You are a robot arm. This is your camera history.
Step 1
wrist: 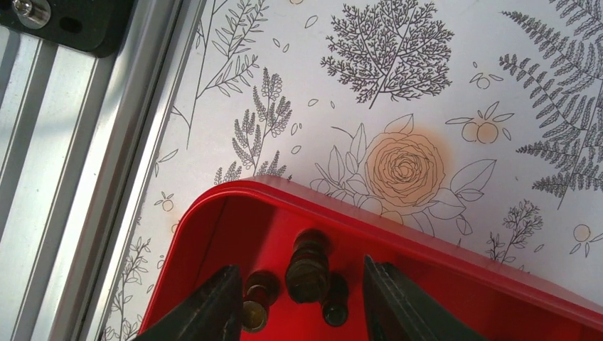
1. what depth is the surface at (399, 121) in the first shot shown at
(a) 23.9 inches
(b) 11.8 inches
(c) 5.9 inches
(c)
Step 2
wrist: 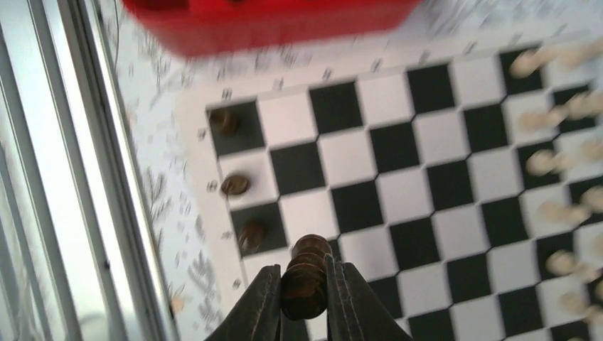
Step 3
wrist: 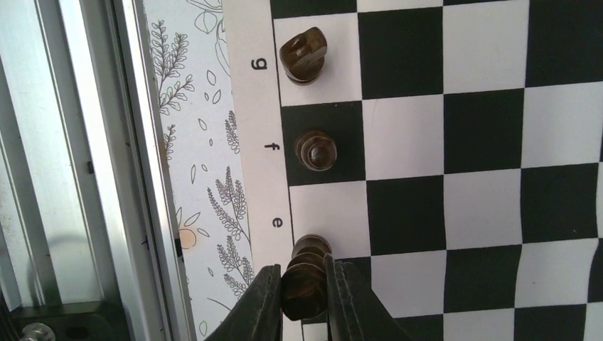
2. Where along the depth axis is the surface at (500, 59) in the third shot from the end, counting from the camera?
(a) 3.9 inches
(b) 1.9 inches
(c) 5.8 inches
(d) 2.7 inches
(c)
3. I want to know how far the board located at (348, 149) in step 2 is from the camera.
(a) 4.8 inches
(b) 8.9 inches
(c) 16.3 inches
(b)
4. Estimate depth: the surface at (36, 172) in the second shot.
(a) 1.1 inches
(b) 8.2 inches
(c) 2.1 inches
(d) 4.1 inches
(b)
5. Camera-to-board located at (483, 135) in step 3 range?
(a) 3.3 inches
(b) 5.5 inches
(b)
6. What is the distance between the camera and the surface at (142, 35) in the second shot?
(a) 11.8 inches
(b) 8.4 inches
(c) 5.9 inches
(b)
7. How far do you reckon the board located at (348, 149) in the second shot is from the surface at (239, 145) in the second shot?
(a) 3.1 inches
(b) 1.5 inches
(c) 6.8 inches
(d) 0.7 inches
(a)
